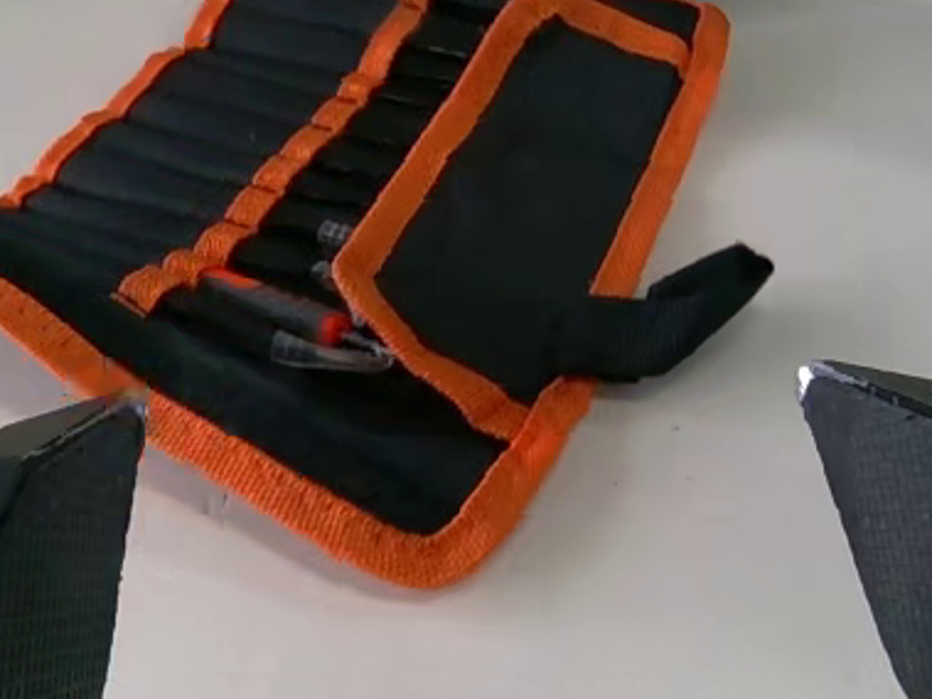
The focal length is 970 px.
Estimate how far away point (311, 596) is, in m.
0.170
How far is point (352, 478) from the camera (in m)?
0.188
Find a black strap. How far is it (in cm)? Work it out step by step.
Location: (618, 340)
Endpoints: (557, 360), (761, 287)
Span in pixels = √((761 - 557)² + (360 - 287)²) = 217 px
Real span ≈ 4.9 cm
Distance from the camera = focal length · real span / span in pixels = 970 · 4.9 / 217 = 21.9 cm
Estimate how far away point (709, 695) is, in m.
0.153
